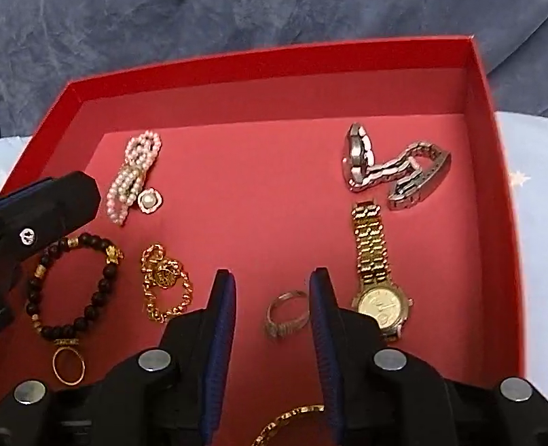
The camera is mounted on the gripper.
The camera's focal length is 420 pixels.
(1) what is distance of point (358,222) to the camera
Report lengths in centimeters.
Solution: Estimated at 18.0 cm.
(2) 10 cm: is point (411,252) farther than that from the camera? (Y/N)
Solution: Y
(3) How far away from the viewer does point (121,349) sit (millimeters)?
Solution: Close to 182 mm.
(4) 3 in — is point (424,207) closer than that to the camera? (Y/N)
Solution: N
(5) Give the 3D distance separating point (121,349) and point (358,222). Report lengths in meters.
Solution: Approximately 0.124 m.
